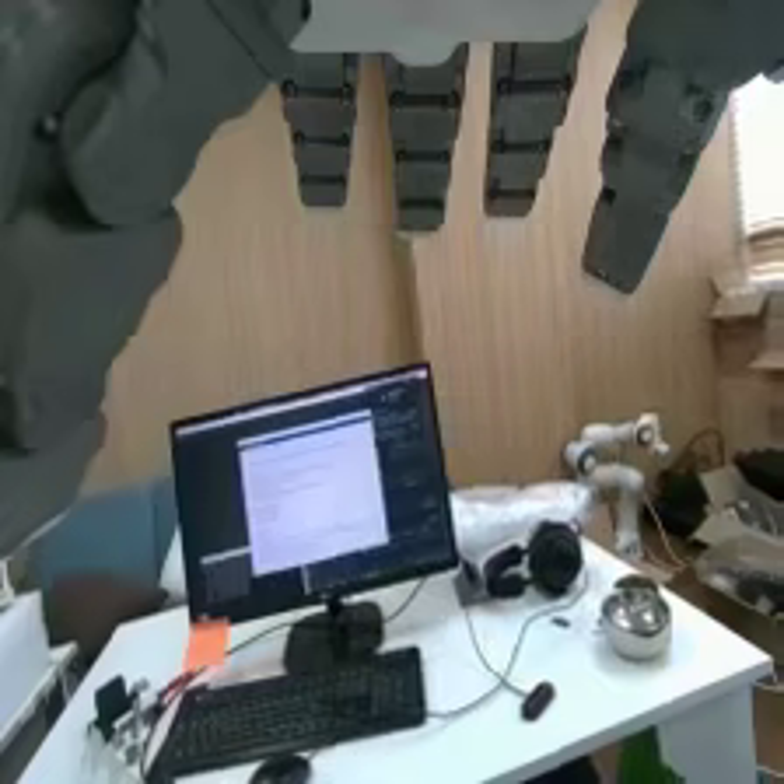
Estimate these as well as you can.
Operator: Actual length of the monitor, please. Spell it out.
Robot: fifty-four centimetres
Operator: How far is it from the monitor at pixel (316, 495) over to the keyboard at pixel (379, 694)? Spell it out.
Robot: thirty-one centimetres
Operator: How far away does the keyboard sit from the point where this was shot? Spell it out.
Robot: eighty centimetres
